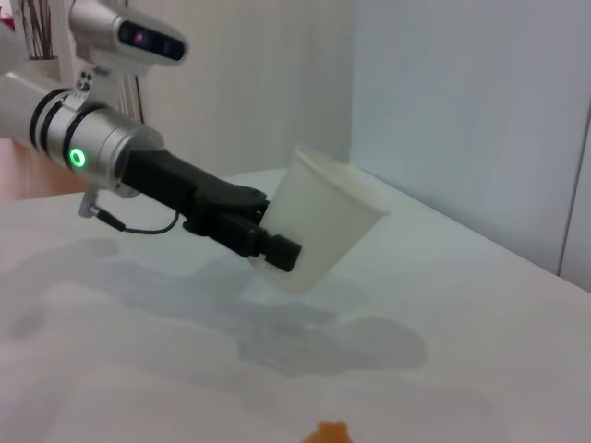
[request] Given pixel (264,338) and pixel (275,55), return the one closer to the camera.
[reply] pixel (264,338)
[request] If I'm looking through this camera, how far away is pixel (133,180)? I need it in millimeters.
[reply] 381 millimeters
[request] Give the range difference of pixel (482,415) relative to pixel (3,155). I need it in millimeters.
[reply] -2219 millimeters
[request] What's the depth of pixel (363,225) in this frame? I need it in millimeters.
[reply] 352 millimeters
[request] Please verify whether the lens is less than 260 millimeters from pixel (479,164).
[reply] no
